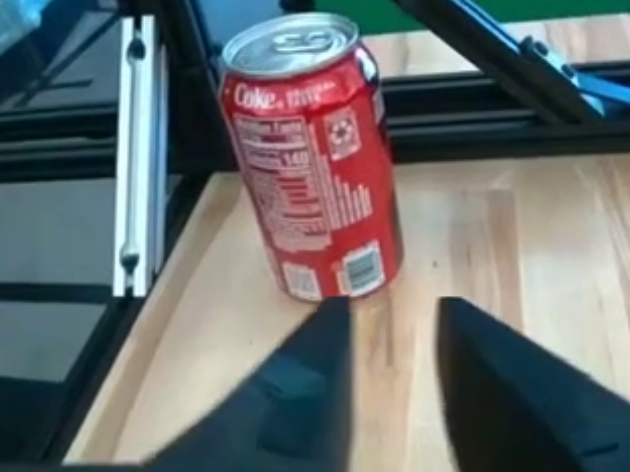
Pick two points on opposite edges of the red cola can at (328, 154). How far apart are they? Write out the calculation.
Physical size: about 6.1 cm
Opposite edges: (242, 169), (389, 144)
Apparent size = sqrt((389 - 242)^2 + (169 - 144)^2) = 149 px
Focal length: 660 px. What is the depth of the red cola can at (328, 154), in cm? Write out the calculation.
Distance from the camera = focal length * physical size / apparent size = 660 * 6.1 / 149 = 27.0 cm
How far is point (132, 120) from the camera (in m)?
0.354
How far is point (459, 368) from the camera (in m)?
0.090
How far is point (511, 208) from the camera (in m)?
0.347
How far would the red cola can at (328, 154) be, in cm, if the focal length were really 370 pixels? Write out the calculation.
Distance from the camera = focal length * physical size / apparent size = 370 * 6.1 / 149 = 15.1 cm
